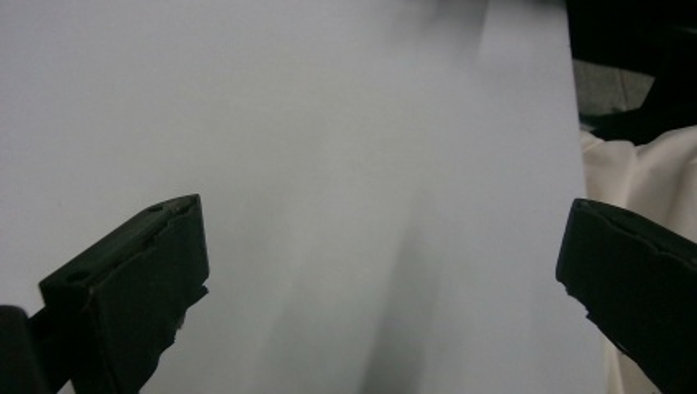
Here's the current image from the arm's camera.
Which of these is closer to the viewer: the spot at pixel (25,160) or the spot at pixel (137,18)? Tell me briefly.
The spot at pixel (25,160) is closer to the camera.

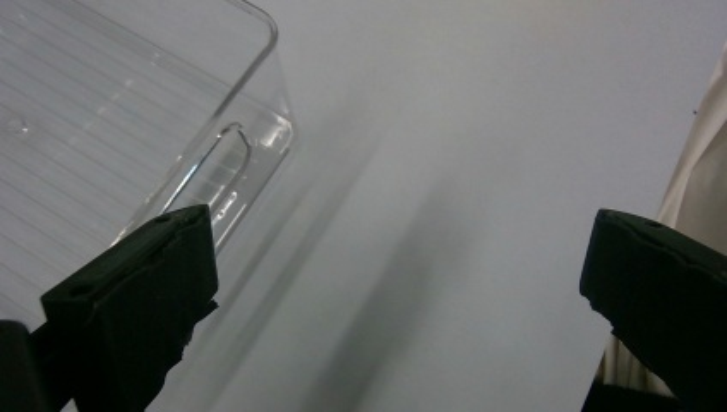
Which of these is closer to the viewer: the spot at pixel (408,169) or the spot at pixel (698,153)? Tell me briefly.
The spot at pixel (408,169) is closer to the camera.

